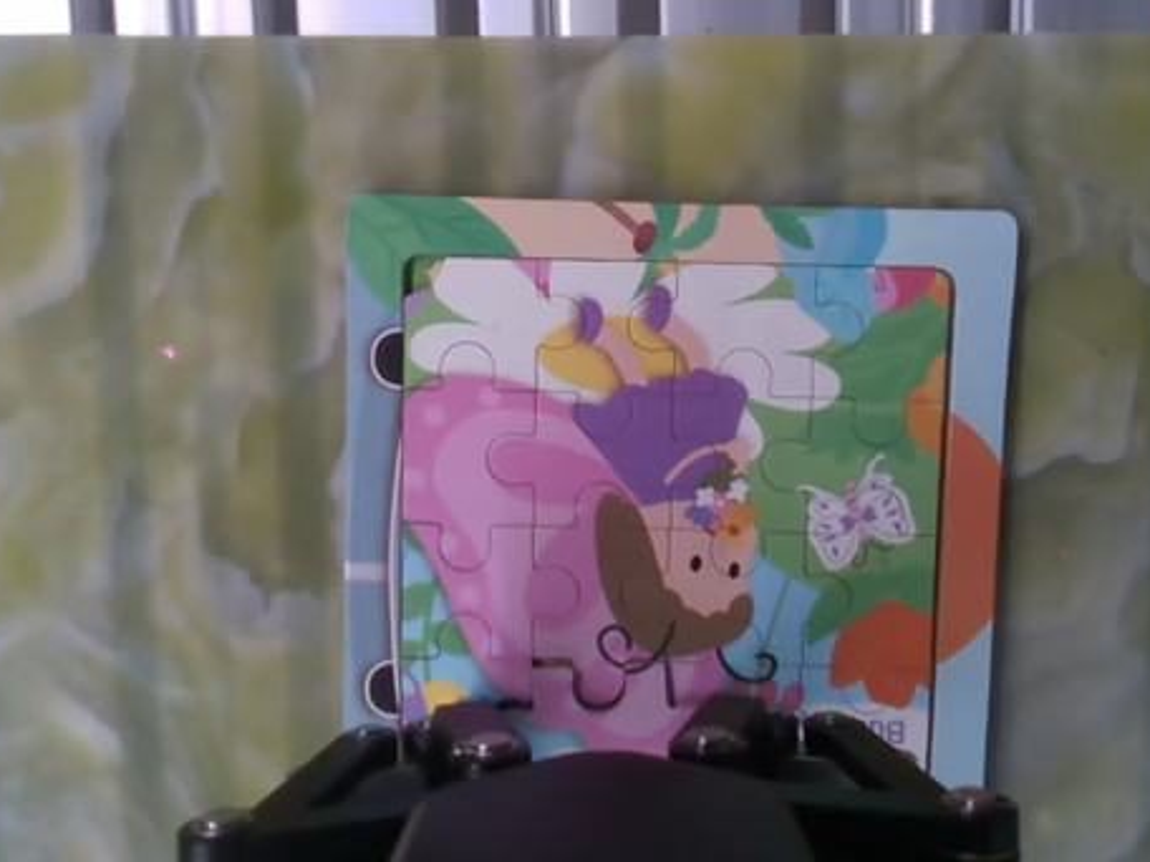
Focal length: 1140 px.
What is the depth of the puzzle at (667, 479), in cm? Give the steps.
Real size ~ 14.8 cm
Opposite edges: (351, 470), (996, 490)
Apparent size = sqrt((996 - 351)**2 + (490 - 470)**2) = 645 px
Depth = focal length * real size / apparent size = 1140 * 14.8 / 645 = 26.2 cm
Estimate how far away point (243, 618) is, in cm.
26.8
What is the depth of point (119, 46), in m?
0.26
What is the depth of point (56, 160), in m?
0.26
